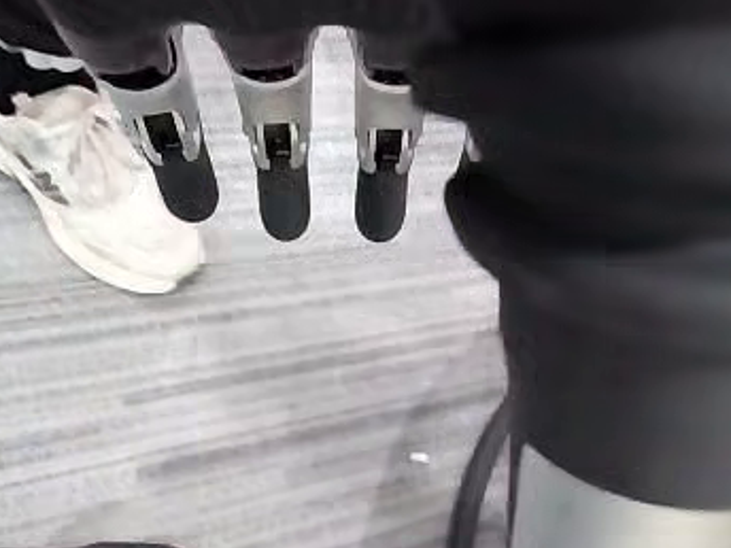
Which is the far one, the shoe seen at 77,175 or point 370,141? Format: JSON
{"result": "shoe seen at 77,175"}
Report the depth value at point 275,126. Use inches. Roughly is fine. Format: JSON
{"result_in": 7}
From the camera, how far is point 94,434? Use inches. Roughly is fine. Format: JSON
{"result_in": 21}
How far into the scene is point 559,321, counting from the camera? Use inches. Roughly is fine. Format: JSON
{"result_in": 3}
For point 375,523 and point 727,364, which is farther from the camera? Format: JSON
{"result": "point 375,523"}
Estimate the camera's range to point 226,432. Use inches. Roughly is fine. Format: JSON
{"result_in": 22}
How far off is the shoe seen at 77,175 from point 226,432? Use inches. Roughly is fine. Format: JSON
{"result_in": 10}
